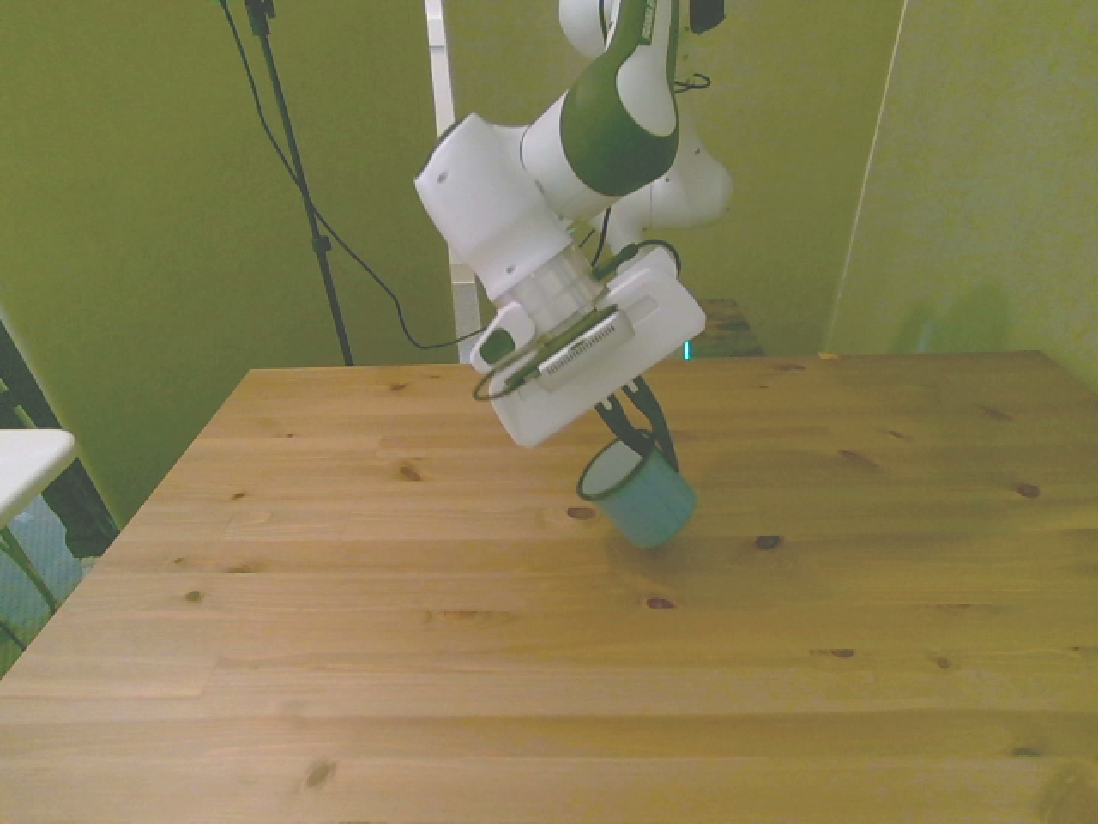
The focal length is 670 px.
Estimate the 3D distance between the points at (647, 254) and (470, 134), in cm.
17.2
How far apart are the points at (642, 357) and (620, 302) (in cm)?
5.1
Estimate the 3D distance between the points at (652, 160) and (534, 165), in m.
0.101
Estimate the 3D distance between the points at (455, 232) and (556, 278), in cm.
8.8
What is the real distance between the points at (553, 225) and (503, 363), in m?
0.120
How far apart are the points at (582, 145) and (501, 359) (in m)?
0.178
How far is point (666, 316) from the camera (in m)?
0.566
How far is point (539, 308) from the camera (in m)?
0.539
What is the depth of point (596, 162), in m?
0.503
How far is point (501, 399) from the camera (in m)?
0.580
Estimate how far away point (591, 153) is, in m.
0.500
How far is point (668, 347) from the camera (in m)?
0.574
